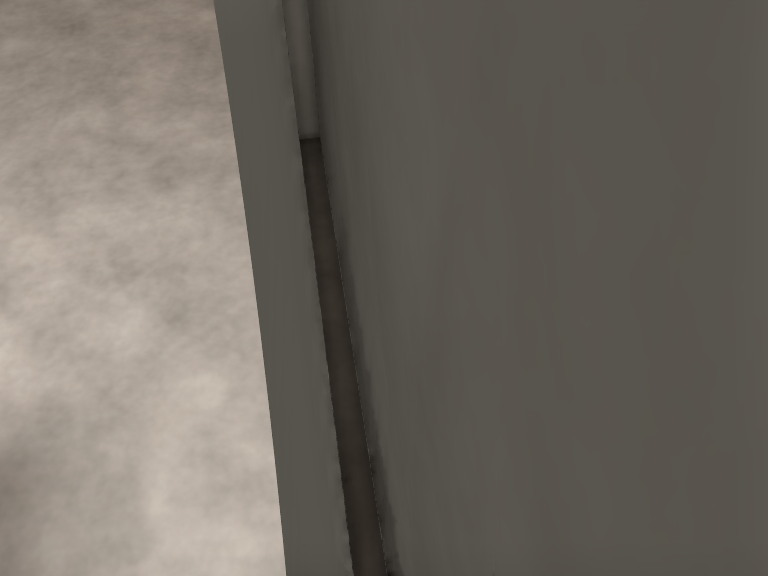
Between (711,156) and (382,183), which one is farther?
(382,183)

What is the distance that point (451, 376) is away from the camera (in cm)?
57.8

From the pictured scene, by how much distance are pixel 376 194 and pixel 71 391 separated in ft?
6.194

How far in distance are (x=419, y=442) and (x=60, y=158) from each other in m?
2.921

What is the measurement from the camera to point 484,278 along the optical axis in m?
0.422

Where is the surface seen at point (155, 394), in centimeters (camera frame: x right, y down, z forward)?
(-79.3, 37.0, 246.9)

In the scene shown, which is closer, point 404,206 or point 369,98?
point 404,206

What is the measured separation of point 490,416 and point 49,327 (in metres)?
2.560

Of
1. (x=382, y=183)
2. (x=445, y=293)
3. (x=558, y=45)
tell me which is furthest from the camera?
(x=382, y=183)

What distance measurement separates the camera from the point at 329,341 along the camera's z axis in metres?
2.604

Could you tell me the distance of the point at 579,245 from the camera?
0.870 feet

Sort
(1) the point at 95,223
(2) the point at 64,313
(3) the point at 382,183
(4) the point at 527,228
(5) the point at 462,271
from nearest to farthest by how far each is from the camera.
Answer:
(4) the point at 527,228
(5) the point at 462,271
(3) the point at 382,183
(2) the point at 64,313
(1) the point at 95,223

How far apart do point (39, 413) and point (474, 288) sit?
236.5cm

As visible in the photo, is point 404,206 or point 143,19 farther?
point 143,19

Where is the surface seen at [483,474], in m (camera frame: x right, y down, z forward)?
(0.070, 0.130, 0.498)

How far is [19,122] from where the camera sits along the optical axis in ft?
11.146

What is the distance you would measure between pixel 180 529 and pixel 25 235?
149.5cm

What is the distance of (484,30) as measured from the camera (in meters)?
0.356

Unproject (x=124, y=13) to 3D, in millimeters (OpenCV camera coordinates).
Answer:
(-1456, -1540, 3992)

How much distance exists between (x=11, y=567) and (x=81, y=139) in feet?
6.454

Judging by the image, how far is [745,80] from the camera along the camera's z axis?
0.512 ft

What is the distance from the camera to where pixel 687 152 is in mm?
183

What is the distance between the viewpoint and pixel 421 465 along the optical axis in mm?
870
